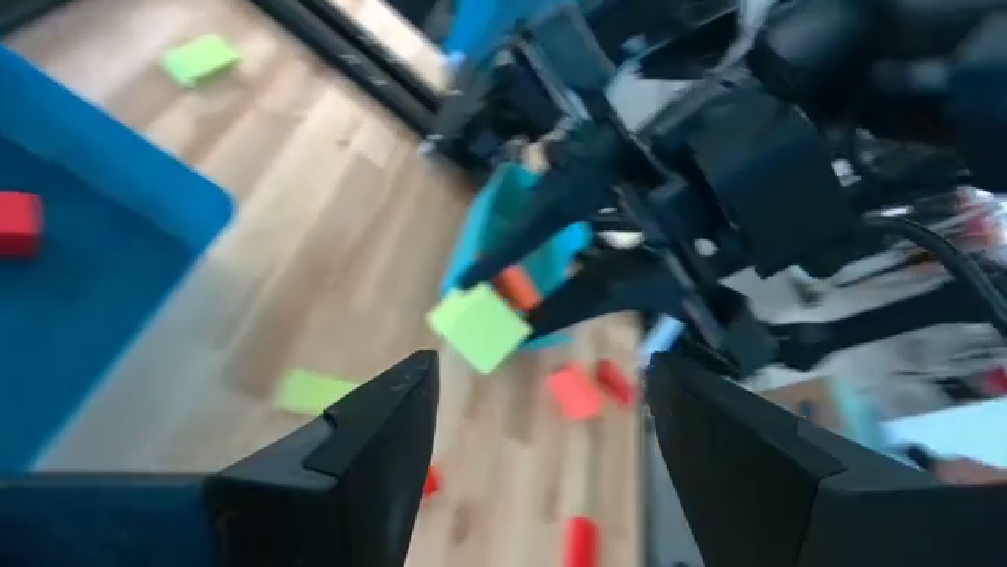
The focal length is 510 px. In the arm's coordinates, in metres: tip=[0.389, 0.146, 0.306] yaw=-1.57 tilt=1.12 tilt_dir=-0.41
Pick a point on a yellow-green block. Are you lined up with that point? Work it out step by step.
Yellow-green block: at (474, 320)
Going straight down, the gripper lands at: (192, 550)
Gap right in the picture ≈ 0.015 m
Gap up in the picture ≈ 0.045 m
Picture right, in the arm's axes = (cos(yaw), sin(yaw)) = (cos(-1.57), sin(-1.57)) = (0.001, -1.000)
Picture up, in the arm's axes = (-sin(yaw), cos(yaw)) = (1.000, 0.001)
Move = gap right × picture right + gap up × picture up = 0.015 × (0.001, -1.000) + 0.045 × (1.000, 0.001) = (0.045, -0.015) m
New position = tip + move = (0.389, 0.146) + (0.045, -0.015) = (0.434, 0.131) m
Length of the move = √(0.045² + (-0.015)²) = 0.047 m
Lined up (within 0.02 m)? 0.047 ≥ 0.02, so no
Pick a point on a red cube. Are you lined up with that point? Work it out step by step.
Red cube: at (29, 211)
Going straight down, the gripper lands at: (192, 550)
Gap right in the picture ≈ -0.152 m
Gap up in the picture ≈ 0.161 m
Picture right, in the arm's axes = (cos(yaw), sin(yaw)) = (cos(-1.57), sin(-1.57)) = (0.001, -1.000)
Picture up, in the arm's axes = (-sin(yaw), cos(yaw)) = (1.000, 0.001)
Move = gap right × picture right + gap up × picture up = -0.152 × (0.001, -1.000) + 0.161 × (1.000, 0.001) = (0.161, 0.152) m
New position = tip + move = (0.389, 0.146) + (0.161, 0.152) = (0.550, 0.298) m
Length of the move = √(0.161² + 0.152²) = 0.221 m
Lined up (within 0.02 m)? 0.221 ≥ 0.02, so no
